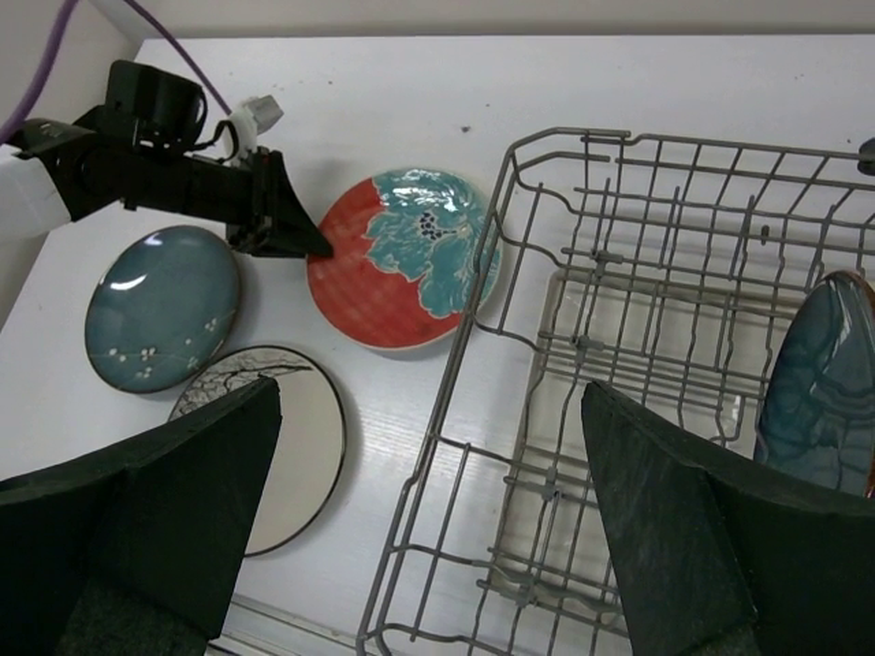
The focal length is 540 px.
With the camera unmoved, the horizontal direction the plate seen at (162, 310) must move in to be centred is right.
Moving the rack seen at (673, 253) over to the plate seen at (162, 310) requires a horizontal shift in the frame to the left.
